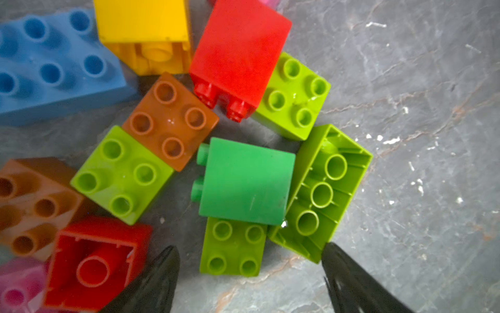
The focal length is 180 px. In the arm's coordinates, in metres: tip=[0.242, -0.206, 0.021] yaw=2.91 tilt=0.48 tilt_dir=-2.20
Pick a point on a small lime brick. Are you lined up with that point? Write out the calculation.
Small lime brick: at (232, 247)
Spot straight below the gripper: (248, 256)
Error right in the picture ≈ -0.009 m
Error up in the picture ≈ 0.009 m
Picture right, in the arm's axes = (cos(yaw), sin(yaw)) = (cos(2.91), sin(2.91)) = (-0.973, 0.230)
Picture up, in the arm's axes = (-sin(yaw), cos(yaw)) = (-0.230, -0.973)
Move = error right × picture right + error up × picture up = -0.009 × (-0.973, 0.230) + 0.009 × (-0.230, -0.973) = (0.007, -0.011) m
Target = tip + move = (0.242, -0.206) + (0.007, -0.011) = (0.249, -0.217) m
Length of the move = √(0.007² + (-0.011)²) = 0.013 m
Lined up (within 0.02 m)? 0.013 < 0.02, so yes
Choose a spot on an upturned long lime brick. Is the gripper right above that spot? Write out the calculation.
Upturned long lime brick: at (324, 190)
Spot straight below the gripper: (248, 256)
Error right in the picture ≈ 0.040 m
Error up in the picture ≈ 0.034 m
Picture right, in the arm's axes = (cos(yaw), sin(yaw)) = (cos(2.91), sin(2.91)) = (-0.973, 0.230)
Picture up, in the arm's axes = (-sin(yaw), cos(yaw)) = (-0.230, -0.973)
Move = error right × picture right + error up × picture up = 0.040 × (-0.973, 0.230) + 0.034 × (-0.230, -0.973) = (-0.047, -0.024) m
Target = tip + move = (0.242, -0.206) + (-0.047, -0.024) = (0.195, -0.230) m
Length of the move = √((-0.047)² + (-0.024)²) = 0.053 m
Lined up (within 0.02 m)? 0.053 ≥ 0.02, so no
